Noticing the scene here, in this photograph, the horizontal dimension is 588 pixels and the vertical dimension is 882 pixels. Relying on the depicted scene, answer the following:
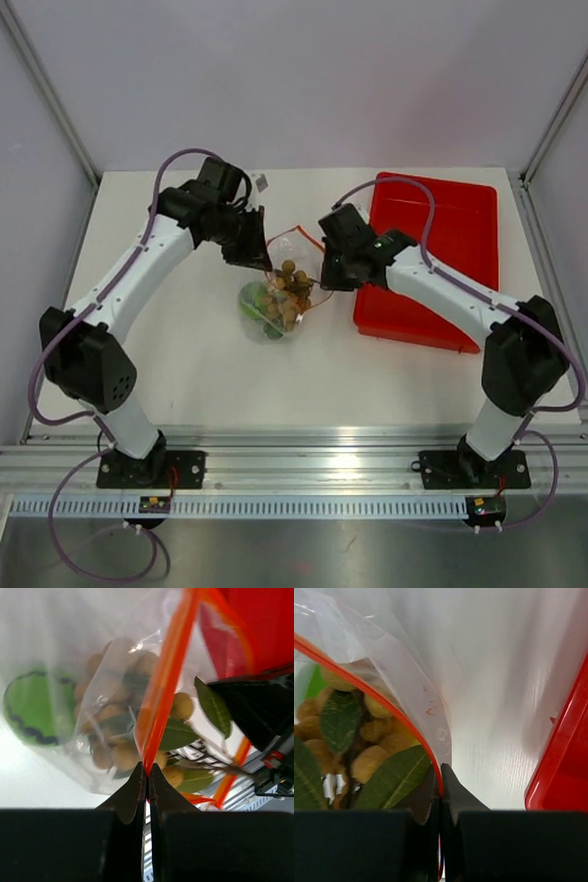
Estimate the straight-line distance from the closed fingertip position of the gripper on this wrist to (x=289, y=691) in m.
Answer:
0.112

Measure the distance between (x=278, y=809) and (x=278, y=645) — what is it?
433 millimetres

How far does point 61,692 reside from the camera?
0.292 m

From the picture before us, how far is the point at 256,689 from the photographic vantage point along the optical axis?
0.613 ft

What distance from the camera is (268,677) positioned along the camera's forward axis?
0.576ft

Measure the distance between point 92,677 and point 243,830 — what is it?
290mm

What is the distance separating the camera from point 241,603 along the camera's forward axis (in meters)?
0.364

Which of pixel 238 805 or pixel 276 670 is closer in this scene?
pixel 276 670

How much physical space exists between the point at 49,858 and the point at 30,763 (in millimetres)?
316

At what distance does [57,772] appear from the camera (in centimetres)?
33.3

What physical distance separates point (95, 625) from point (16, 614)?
3.35 inches

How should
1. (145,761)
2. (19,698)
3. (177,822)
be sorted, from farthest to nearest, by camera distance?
(19,698), (145,761), (177,822)

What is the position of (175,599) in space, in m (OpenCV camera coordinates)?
(0.038, -0.183, 0.319)

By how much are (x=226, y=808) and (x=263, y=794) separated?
0.110 meters

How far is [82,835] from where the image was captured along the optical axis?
32 mm

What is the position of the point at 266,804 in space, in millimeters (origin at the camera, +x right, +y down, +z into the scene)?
(302, 178, 592)

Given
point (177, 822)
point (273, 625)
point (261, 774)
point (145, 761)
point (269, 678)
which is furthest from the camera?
point (261, 774)

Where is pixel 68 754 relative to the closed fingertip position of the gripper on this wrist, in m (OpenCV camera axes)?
(-0.106, 0.006, 0.173)

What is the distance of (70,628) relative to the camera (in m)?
0.282

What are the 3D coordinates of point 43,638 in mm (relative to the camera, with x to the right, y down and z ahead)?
(-118, -109, 274)

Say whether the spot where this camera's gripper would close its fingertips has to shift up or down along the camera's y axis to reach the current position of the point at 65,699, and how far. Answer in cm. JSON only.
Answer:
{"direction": "up", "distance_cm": 6.4}

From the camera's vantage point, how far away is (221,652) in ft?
1.193

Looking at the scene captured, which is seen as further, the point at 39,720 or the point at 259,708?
the point at 39,720

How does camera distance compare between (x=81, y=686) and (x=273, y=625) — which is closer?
(x=81, y=686)

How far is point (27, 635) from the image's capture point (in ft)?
0.875

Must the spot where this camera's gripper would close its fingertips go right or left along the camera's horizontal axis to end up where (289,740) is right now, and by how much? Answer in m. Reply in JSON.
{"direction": "right", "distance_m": 0.100}
